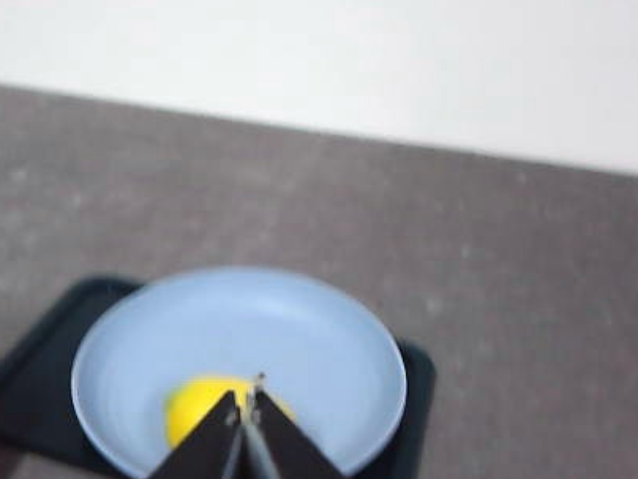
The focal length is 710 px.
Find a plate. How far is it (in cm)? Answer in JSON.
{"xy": [266, 329], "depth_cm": 48.8}
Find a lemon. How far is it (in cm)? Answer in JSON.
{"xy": [195, 402], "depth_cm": 37.3}
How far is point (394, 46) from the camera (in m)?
0.716
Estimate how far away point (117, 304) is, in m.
0.526
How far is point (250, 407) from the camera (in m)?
0.120
